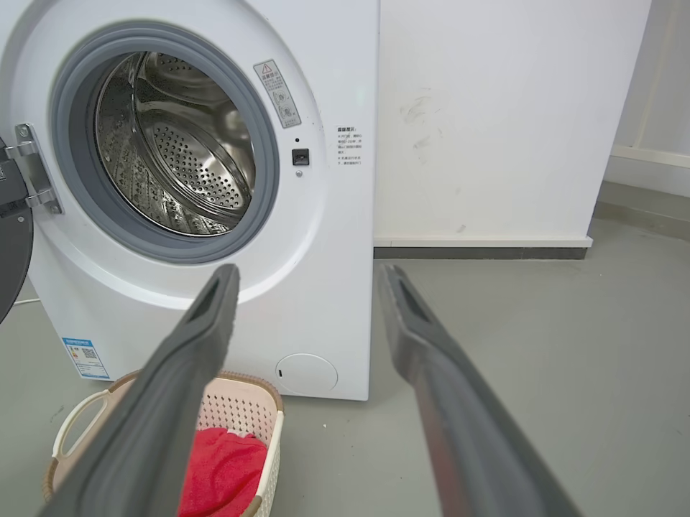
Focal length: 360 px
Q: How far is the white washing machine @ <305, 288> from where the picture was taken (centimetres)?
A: ~55.4 cm
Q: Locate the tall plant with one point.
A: I can't spot any tall plant.
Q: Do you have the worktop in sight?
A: No
